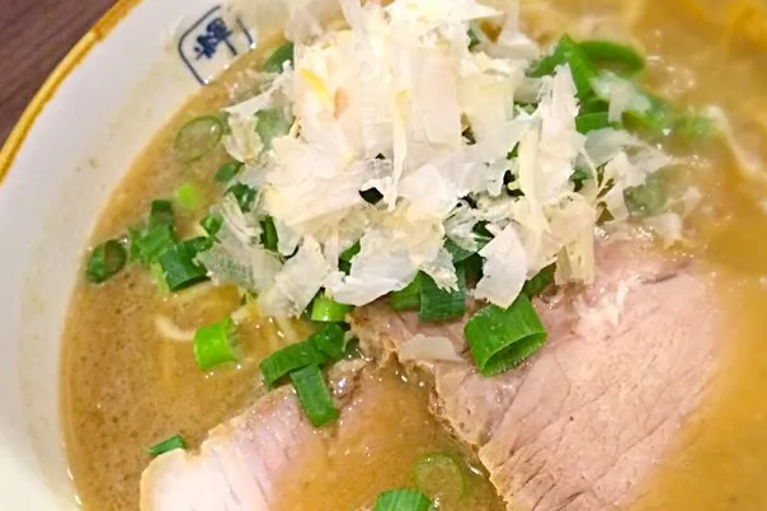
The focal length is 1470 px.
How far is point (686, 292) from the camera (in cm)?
27.9
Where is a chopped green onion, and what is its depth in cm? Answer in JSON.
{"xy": [504, 336], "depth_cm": 27.1}
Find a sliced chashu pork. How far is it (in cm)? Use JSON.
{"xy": [573, 393], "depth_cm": 27.3}
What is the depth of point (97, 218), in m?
0.328
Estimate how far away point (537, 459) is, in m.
0.269
